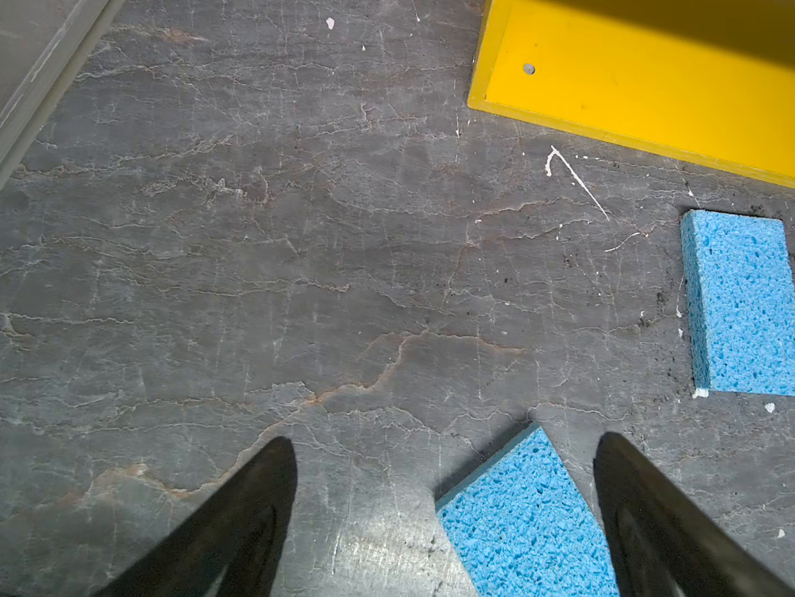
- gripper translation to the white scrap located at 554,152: Right 8.8 cm; up 2.6 cm; forward 22.8 cm.
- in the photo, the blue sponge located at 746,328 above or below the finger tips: Above.
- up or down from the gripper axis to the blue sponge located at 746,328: Down.
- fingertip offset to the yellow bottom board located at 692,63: Right 21.2 cm; up 8.4 cm; forward 27.9 cm.
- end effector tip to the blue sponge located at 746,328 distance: 26.6 cm.
